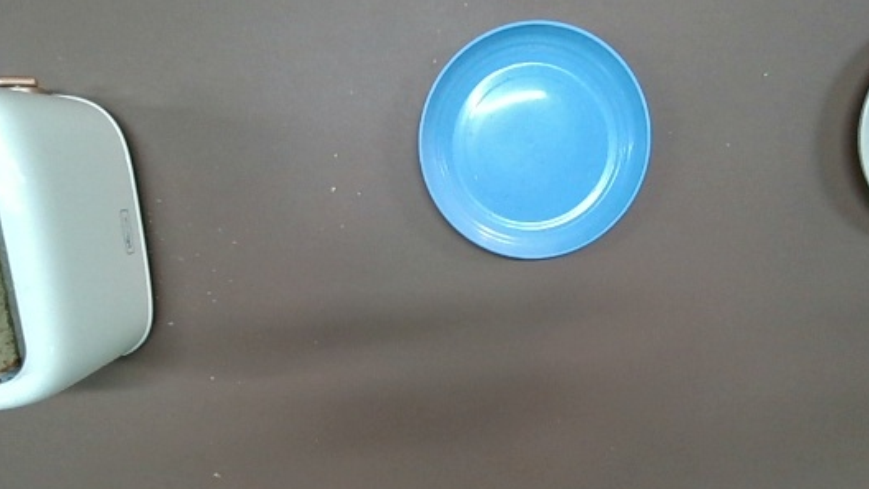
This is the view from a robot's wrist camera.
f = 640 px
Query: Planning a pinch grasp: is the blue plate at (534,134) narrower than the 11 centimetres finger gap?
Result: No
